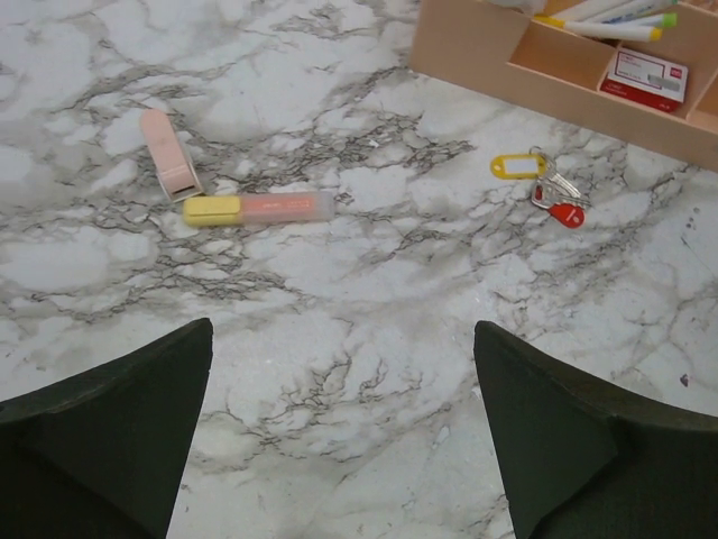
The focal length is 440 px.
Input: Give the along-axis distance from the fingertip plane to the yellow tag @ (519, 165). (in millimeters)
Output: 240
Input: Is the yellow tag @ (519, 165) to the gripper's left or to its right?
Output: right
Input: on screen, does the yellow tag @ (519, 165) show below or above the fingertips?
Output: above
